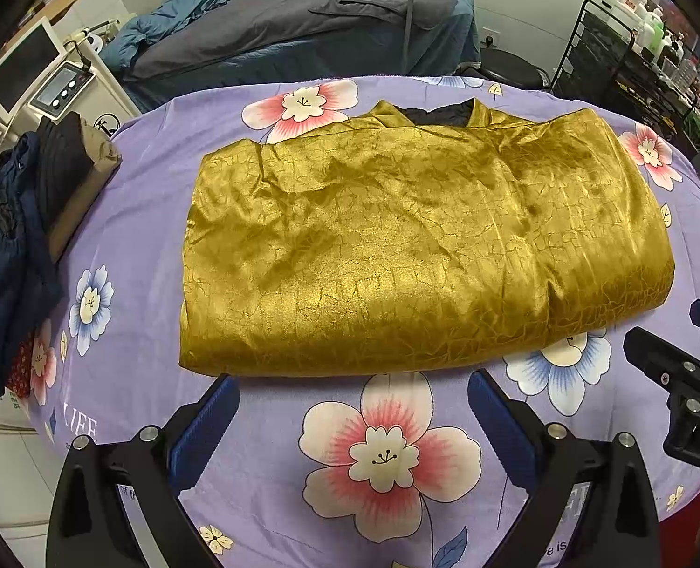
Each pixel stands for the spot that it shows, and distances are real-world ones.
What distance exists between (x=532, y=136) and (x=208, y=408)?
36.7cm

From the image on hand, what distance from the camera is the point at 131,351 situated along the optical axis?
0.27m

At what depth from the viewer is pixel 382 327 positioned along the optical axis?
0.619 ft

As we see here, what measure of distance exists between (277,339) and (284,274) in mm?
47

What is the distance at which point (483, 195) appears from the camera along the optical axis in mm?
217

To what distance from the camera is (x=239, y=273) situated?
204mm

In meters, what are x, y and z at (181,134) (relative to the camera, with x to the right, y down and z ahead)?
(-0.292, -0.261, 0.384)

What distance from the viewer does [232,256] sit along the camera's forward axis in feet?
0.69

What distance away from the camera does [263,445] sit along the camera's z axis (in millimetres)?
229

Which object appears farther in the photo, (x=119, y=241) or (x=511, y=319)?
(x=119, y=241)

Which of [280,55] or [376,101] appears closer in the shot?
[376,101]

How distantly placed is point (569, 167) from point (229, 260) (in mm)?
329

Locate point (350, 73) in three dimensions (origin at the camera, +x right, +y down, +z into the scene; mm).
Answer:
(-1, -662, 719)

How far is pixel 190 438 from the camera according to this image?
0.236 feet

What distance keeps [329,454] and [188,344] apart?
6.02 inches

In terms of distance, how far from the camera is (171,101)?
411 millimetres

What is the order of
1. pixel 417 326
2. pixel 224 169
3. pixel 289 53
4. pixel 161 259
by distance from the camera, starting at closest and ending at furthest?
pixel 417 326 < pixel 224 169 < pixel 161 259 < pixel 289 53

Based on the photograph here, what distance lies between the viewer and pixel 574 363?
0.711ft

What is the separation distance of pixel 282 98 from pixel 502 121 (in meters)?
0.31

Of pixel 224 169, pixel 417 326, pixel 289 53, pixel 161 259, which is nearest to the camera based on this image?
pixel 417 326

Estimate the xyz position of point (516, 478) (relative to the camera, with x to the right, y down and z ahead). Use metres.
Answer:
(0.052, 0.061, 0.063)

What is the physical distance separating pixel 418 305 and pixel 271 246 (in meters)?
0.12

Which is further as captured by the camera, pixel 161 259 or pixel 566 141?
pixel 161 259
